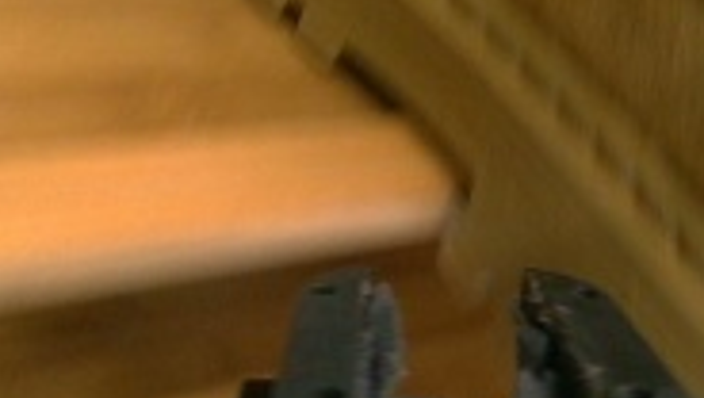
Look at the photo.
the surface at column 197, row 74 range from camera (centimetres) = 15.7
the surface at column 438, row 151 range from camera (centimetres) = 15.5
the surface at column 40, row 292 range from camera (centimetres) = 11.5
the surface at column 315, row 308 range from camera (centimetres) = 9.9
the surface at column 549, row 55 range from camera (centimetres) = 14.6
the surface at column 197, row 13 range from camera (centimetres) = 17.3
